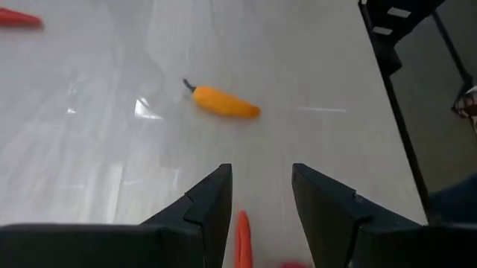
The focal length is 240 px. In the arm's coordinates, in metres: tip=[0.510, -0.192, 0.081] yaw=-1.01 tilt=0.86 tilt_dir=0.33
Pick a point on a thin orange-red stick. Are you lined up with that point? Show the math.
Thin orange-red stick: at (243, 237)
Going straight down, the gripper lands at: (230, 208)
Offset right in the image: about 0.007 m
Offset up in the image: about -0.020 m
Image right, in the arm's axes = (cos(yaw), sin(yaw)) = (cos(-1.01), sin(-1.01)) = (0.532, -0.847)
Image up, in the arm's axes = (-sin(yaw), cos(yaw)) = (0.847, 0.532)
Move = offset right * image right + offset up * image up = 0.007 * (0.532, -0.847) + (-0.020) * (0.847, 0.532) = (-0.013, -0.017) m
Goal = tip + move = (0.510, -0.192) + (-0.013, -0.017) = (0.497, -0.209) m
Length of the move = sqrt((-0.013)^2 + (-0.017)^2) = 0.021 m
Lined up (within 0.02 m)? 0.021 >= 0.02, so no
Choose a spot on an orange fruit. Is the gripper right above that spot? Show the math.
Orange fruit: at (224, 102)
Going straight down, the gripper lands at: (230, 208)
Offset right in the image: about -0.009 m
Offset up in the image: about 0.076 m
Image right, in the arm's axes = (cos(yaw), sin(yaw)) = (cos(-1.01), sin(-1.01)) = (0.532, -0.847)
Image up, in the arm's axes = (-sin(yaw), cos(yaw)) = (0.847, 0.532)
Move = offset right * image right + offset up * image up = -0.009 * (0.532, -0.847) + 0.076 * (0.847, 0.532) = (0.060, 0.048) m
Goal = tip + move = (0.510, -0.192) + (0.060, 0.048) = (0.570, -0.144) m
Length of the move = sqrt(0.060^2 + 0.048^2) = 0.077 m
Lined up (within 0.02 m)? 0.077 >= 0.02, so no
